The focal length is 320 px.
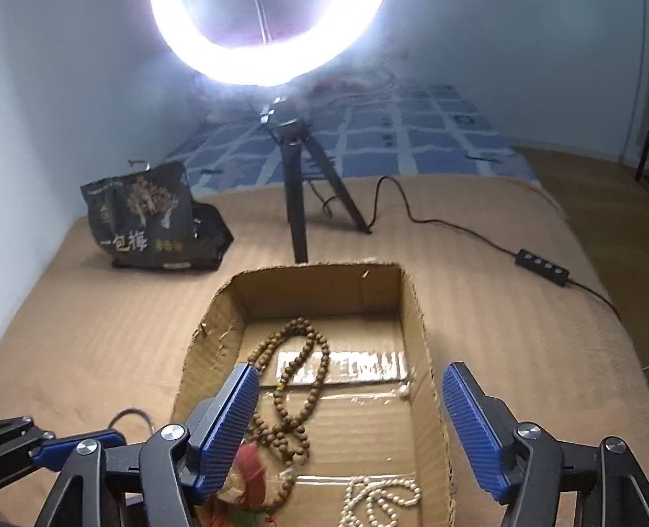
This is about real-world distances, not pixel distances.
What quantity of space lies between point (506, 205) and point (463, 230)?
109 mm

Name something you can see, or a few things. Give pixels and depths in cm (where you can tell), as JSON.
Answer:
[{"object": "black snack bag", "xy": [154, 218], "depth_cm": 38.6}, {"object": "ring-light tripod", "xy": [300, 181]}, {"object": "red watch-like bracelet", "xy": [250, 469]}, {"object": "white pearl strand", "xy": [373, 511]}, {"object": "brown bead necklace", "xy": [300, 385]}, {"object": "open cardboard box", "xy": [420, 333], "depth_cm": 22.0}]

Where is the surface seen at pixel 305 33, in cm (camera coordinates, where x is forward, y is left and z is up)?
(23.8, 2.2, 21.0)

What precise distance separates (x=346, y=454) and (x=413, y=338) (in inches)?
4.11

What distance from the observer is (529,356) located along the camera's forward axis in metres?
0.245

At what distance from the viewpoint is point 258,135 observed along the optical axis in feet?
2.845

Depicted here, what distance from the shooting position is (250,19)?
24.3cm

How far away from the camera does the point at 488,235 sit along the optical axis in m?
0.385

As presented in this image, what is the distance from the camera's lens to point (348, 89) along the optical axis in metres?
0.969

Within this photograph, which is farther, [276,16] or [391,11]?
[391,11]

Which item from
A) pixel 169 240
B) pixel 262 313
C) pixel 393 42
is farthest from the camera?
pixel 393 42

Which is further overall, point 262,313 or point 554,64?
point 554,64

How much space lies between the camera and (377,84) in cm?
94.9

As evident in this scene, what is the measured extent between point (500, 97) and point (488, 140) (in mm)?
923

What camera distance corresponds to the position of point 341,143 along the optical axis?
72.9cm

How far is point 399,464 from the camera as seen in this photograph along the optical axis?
0.647 ft

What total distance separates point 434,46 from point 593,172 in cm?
101.9

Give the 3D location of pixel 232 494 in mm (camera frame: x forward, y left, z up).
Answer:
(164, 63, -148)
